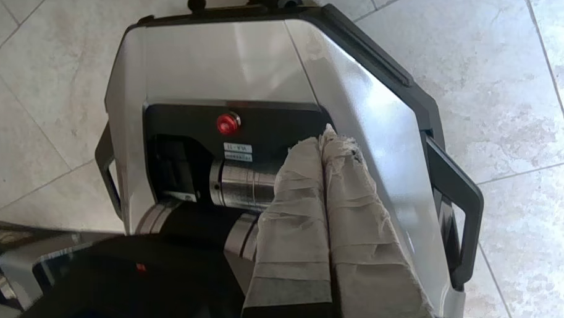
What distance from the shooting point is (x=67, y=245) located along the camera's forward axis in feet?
1.40

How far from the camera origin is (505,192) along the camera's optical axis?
2.183 feet

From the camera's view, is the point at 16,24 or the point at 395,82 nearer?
the point at 395,82

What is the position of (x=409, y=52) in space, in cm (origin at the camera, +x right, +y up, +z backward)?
(20.1, 16.5, -62.3)

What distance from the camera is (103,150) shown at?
2.180ft

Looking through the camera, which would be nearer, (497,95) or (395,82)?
(395,82)

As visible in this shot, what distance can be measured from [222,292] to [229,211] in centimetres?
14.6

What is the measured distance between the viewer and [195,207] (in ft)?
1.62

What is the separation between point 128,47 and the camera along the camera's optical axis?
503mm

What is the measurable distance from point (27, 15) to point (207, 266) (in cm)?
82.5

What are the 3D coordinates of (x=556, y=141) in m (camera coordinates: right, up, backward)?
(0.420, 0.027, -0.598)

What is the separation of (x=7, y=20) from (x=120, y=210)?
1.872 feet

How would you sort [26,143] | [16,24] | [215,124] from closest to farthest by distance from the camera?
1. [215,124]
2. [16,24]
3. [26,143]

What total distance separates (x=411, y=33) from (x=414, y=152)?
25.1cm

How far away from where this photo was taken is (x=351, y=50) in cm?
40.4

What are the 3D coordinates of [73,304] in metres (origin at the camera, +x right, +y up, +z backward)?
(-0.183, -0.128, -0.350)

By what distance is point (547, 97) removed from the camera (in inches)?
22.64

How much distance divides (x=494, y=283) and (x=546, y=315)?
11.3cm

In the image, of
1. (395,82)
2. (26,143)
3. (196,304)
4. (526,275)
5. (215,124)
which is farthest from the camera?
(26,143)

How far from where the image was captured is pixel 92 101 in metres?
0.94

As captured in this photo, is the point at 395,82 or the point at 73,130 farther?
the point at 73,130

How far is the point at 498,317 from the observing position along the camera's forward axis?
2.590 feet
